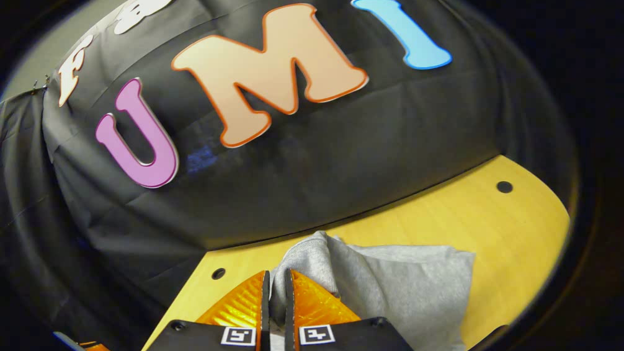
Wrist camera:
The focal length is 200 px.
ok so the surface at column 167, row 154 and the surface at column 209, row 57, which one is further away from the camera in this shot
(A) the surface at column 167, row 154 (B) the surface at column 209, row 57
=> A
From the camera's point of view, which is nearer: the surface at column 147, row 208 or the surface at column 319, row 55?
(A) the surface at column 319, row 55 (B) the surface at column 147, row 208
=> A
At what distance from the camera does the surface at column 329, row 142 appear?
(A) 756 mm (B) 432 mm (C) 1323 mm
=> B
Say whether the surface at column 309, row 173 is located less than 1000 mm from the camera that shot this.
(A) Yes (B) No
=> A
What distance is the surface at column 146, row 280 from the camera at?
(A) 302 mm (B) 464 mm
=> B
